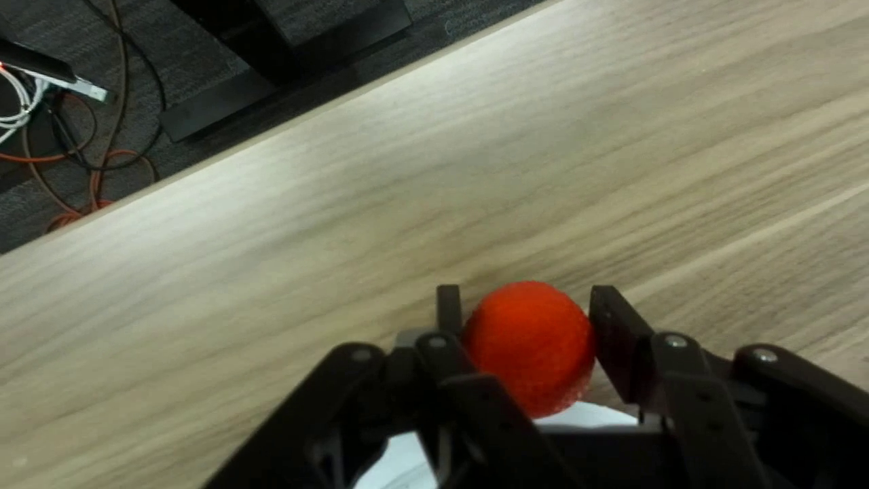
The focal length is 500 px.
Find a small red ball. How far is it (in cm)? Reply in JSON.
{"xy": [529, 347], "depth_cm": 15.3}
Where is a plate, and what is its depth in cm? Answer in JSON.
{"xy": [400, 466], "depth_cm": 20.0}
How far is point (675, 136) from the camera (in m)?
0.21
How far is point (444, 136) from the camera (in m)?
0.20
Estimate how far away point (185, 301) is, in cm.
19.8
